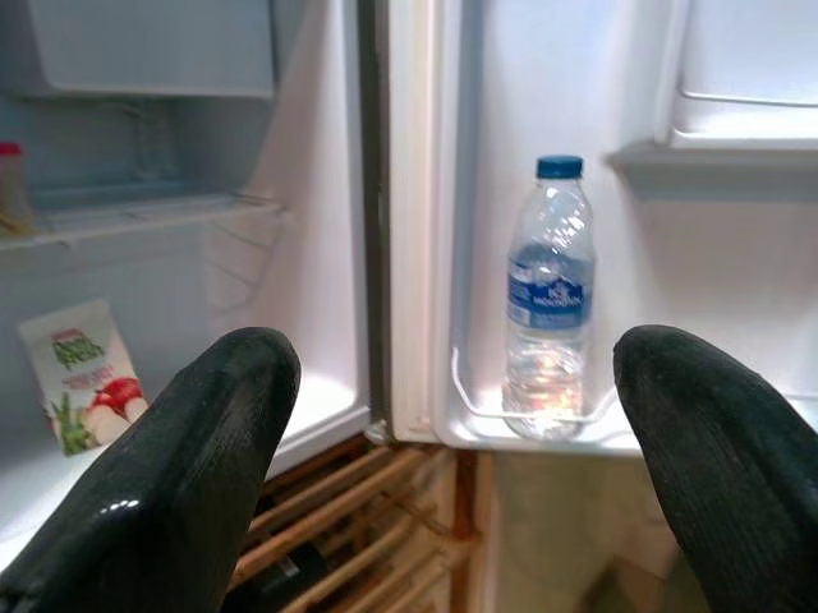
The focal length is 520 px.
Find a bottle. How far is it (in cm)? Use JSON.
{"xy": [552, 258], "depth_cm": 35.4}
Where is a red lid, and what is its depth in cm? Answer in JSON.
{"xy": [7, 147], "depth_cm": 35.4}
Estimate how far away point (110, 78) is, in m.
0.379
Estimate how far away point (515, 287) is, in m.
0.372
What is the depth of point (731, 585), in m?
0.067
